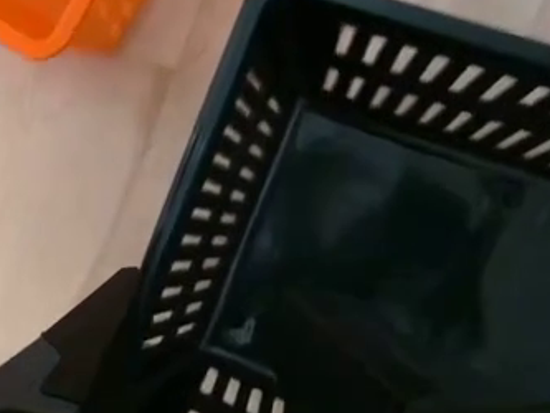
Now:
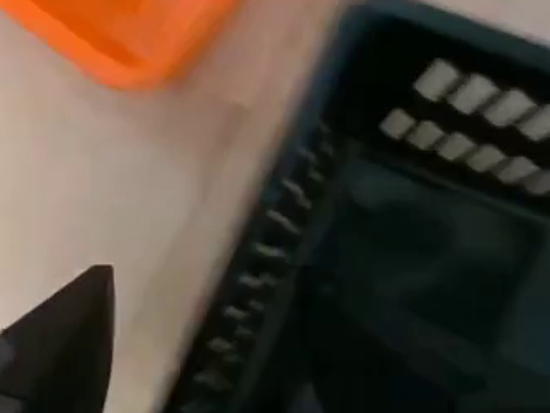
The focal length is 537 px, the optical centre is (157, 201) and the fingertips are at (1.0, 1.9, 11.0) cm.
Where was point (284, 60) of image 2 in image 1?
[200, 22]
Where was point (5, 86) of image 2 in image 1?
out of view
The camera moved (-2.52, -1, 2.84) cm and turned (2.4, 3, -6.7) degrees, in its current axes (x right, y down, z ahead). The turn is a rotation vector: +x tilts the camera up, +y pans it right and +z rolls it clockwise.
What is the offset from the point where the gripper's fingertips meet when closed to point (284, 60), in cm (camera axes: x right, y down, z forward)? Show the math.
Match in image 1: (200, 22)
Lens distortion: small
With the camera's turn undone = (200, 22) rotated by (-2.4, -3, 6.7) degrees = (190, 52)
Disparity in x = 190 - 284 = -94 px
Pixels from centre = 190 - 157 = 33 px
Depth = (focal length × move right - pixels from centre × move ahead) / disparity = (537 × (-2.52) - 33 × 2.84) / (-94) = (-1353.24 - 93.72) / (-94) = -1446.96 / (-94) = 15.4 cm
Right of the camera = (x - centre x) × depth / focal length = (284 - 157) × 15.4 / 537 = 3.6 cm
Down from the camera = (y - centre y) × depth / focal length = (60 - 201) × 15.4 / 537 = -4.0 cm
From the fingertips = (right, down, depth) - fingertips = (3.6, -4.0, 15.4) - (1.0, 1.9, 11.0) = (2.6, -5.9, 4.4) cm
Is that point where the fingertips would close? no
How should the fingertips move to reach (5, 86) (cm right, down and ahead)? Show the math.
Match in image 1: out of view, so can't triangulate
Depth ≈ 16.6 cm
Right of the camera = (x - centre x) × depth / focal length = (5 - 157) × 16.6 / 537 = -4.7 cm
Down from the camera = (y - centre y) × depth / focal length = (86 - 201) × 16.6 / 537 = -3.6 cm
From the fingertips = (right, down, depth) - fingertips = (-4.7, -3.6, 16.6) - (1.0, 1.9, 11.0) = (-5.7, -5.5, 5.6) cm
Is that point where the fingertips would close? no
